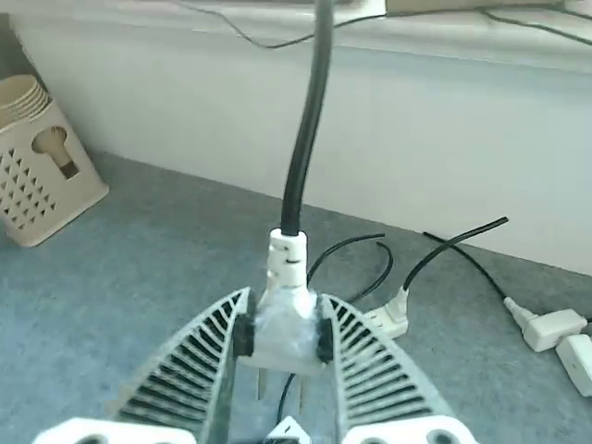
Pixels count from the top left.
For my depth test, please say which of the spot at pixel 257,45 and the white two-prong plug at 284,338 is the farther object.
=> spot at pixel 257,45
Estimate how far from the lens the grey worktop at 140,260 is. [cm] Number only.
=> 52.3
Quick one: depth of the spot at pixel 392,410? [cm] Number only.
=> 8.4
